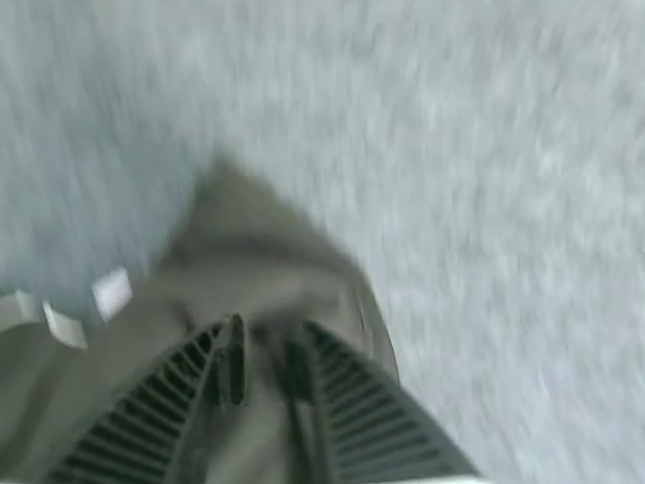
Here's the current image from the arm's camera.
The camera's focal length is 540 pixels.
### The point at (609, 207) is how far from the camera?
~224 millimeters.

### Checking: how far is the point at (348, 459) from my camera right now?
~84 millimeters.

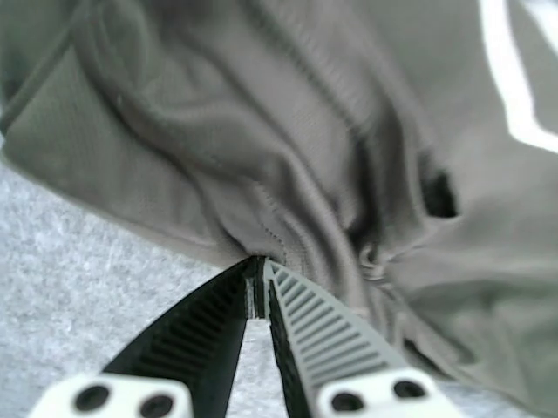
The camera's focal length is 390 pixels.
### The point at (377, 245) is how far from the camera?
~136 millimeters.

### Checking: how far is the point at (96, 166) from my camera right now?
~128 millimeters.

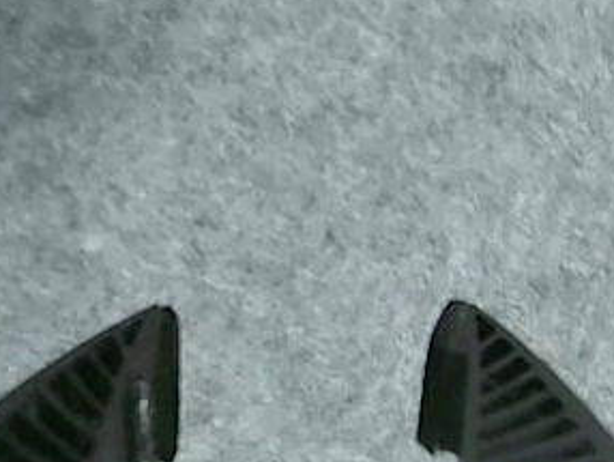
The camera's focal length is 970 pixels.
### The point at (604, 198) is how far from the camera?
~228 millimeters.

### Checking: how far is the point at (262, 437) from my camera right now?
~199 millimeters.

